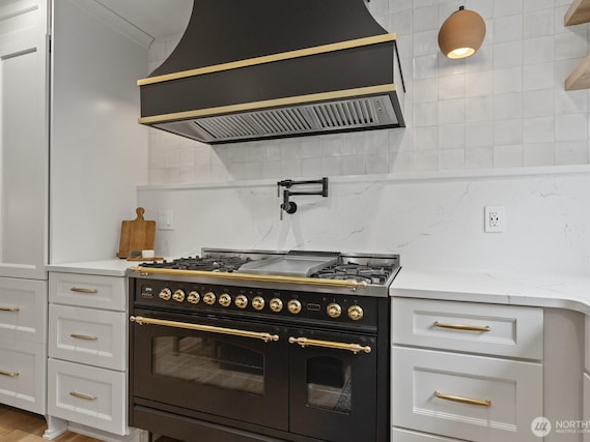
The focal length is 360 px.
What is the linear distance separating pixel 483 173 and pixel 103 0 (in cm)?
223

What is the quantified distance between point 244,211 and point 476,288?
1303 millimetres

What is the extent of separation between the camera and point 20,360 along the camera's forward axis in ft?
6.19

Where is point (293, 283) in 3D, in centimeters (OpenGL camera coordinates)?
(0, -23, -135)

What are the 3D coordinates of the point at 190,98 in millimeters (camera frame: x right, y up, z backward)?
(-482, 564, -1669)

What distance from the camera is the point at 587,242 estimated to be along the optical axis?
5.12 feet

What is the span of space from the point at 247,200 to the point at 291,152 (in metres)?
0.38

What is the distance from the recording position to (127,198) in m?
2.30

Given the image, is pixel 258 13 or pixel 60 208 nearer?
pixel 258 13

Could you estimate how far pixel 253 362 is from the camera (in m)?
1.46

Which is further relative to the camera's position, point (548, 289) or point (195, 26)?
point (195, 26)

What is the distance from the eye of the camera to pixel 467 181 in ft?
5.63

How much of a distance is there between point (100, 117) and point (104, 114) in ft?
0.12

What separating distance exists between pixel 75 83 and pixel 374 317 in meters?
1.95

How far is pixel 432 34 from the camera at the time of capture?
6.00 ft

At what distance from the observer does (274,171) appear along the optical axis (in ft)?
6.93

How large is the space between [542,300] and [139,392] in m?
1.66

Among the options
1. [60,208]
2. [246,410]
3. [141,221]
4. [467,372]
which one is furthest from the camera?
[141,221]

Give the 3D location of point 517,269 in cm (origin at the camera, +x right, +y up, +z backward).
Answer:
(101, -22, -164)

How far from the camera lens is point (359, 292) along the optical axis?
1275mm

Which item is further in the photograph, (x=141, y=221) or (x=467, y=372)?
(x=141, y=221)

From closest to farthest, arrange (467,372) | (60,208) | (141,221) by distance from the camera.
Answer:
1. (467,372)
2. (60,208)
3. (141,221)

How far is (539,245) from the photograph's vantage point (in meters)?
1.62
